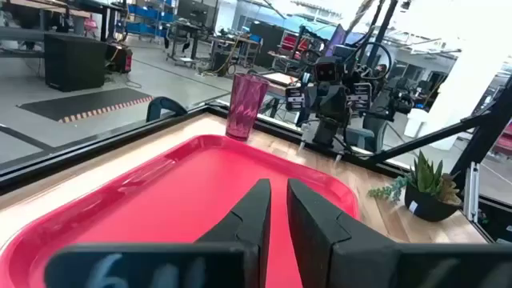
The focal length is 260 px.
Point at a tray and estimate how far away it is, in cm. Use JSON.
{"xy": [168, 200], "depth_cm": 37.2}
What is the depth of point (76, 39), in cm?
282.6
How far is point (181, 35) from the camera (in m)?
5.288
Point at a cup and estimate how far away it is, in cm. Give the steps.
Position in the image: (250, 88)
Edges: (230, 102), (258, 111)
Size in the image = √((258 − 230)² + (111 − 102)²) = 29 px
Real size ≈ 7.1 cm
Depth = focal length × real size / size in the image = 260 × 7.1 / 29 = 63.7 cm
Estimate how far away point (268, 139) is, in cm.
73.5
